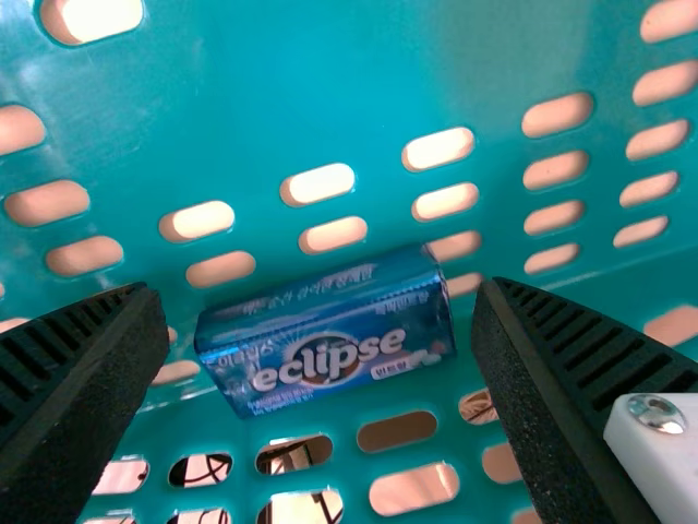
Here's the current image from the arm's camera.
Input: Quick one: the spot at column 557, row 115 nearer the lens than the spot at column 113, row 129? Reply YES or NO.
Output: NO.
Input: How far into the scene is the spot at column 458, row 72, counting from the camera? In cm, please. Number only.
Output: 11.7
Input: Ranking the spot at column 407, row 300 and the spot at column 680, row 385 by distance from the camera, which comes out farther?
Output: spot at column 407, row 300
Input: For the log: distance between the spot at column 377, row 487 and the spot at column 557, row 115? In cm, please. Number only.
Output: 12.7
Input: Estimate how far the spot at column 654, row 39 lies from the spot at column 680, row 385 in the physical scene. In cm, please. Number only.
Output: 10.3
